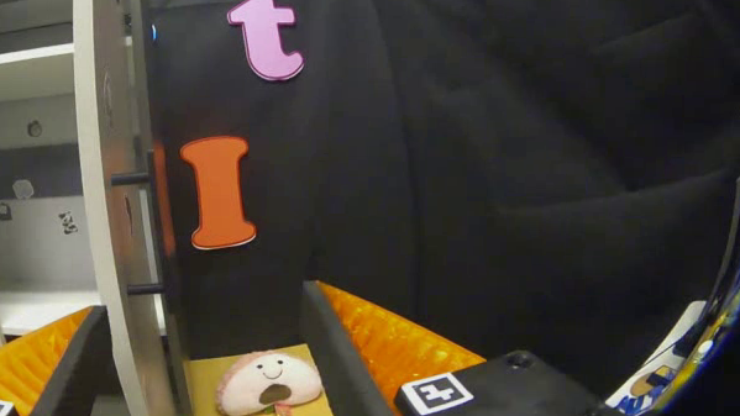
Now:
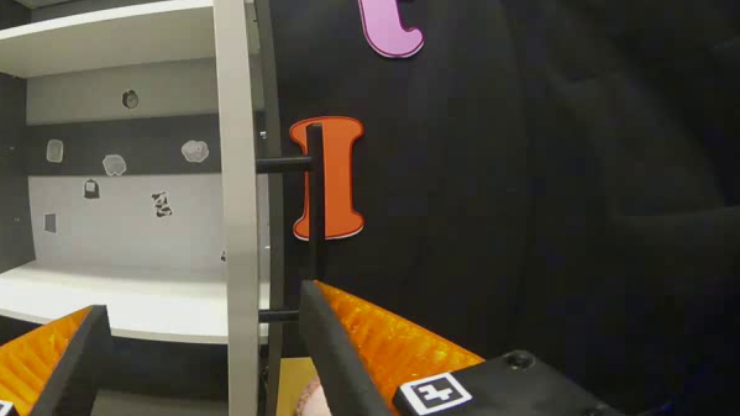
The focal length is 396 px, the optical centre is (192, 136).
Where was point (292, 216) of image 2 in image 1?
[187, 228]
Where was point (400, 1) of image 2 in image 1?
[282, 28]
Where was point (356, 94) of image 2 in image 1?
[240, 115]
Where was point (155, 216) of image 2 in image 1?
[63, 234]
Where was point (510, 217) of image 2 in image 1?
[400, 216]
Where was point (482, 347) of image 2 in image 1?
hidden
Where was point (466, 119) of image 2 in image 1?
[347, 130]
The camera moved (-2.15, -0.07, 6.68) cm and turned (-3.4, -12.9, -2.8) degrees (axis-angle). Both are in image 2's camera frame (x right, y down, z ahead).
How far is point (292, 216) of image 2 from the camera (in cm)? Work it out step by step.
Same point in image 1: (187, 228)
Lens distortion: too large to triangulate
Depth by eye ≈ 59.3 cm
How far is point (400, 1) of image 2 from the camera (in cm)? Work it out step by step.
Same point in image 1: (282, 28)
Lens distortion: too large to triangulate
Depth by eye ≈ 59.7 cm
